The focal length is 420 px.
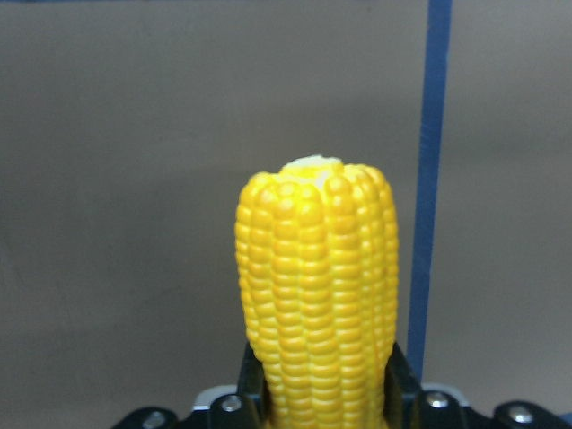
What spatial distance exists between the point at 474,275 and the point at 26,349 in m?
0.202

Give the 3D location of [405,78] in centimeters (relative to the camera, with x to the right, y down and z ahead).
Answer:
(4.7, -5.4, 16.3)

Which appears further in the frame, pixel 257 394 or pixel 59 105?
pixel 59 105

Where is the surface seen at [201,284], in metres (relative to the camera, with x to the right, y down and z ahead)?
(-0.036, 0.030, 0.176)

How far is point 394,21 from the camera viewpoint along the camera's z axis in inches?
6.11

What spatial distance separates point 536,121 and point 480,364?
0.414 ft

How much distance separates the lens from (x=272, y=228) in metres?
0.111

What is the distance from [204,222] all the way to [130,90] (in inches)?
2.19

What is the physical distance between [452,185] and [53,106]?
0.526 feet

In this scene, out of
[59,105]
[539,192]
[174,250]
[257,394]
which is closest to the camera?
[257,394]

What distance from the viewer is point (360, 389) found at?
121 mm

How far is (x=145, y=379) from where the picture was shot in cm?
18.6

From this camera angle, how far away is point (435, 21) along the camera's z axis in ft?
0.519

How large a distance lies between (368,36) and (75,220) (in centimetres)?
13.1

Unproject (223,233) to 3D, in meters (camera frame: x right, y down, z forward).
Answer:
(-0.026, 0.008, 0.170)

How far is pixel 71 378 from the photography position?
0.589 ft

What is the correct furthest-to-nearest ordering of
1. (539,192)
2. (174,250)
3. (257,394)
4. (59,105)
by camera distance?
(539,192) → (174,250) → (59,105) → (257,394)

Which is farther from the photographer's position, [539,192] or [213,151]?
[539,192]

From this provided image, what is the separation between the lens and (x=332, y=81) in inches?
6.23

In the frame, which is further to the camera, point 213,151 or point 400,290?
point 400,290

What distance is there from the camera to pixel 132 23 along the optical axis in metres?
0.140

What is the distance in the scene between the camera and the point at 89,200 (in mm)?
157

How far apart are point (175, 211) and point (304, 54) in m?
0.078
